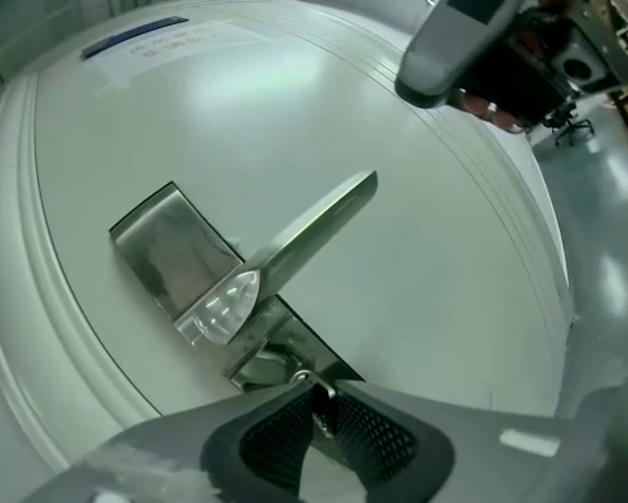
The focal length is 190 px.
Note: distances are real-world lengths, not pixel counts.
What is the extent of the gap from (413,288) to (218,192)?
0.20 m

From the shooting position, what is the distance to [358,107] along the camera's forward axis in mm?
246

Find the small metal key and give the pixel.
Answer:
[317,393]

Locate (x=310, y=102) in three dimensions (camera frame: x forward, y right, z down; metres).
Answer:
(0.221, -0.004, -0.191)

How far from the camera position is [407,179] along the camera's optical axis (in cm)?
22.3

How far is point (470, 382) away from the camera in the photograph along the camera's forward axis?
15.9 cm

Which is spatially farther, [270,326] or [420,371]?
[420,371]

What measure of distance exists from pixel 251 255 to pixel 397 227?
145 millimetres

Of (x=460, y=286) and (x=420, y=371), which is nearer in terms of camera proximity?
(x=420, y=371)

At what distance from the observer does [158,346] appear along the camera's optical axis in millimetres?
100

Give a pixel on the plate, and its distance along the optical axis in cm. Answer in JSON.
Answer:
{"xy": [161, 257], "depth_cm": 11.6}

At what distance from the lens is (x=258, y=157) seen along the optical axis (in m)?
0.17

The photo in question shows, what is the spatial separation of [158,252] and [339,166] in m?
0.18

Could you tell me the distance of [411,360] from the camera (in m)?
0.15

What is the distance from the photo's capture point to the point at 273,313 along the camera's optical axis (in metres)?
0.12

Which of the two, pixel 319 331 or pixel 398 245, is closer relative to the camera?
pixel 319 331

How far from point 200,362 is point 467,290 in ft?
0.93

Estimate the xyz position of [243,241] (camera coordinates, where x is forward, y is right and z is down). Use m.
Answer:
(0.143, -0.053, -0.009)

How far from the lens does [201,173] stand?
15.1 centimetres
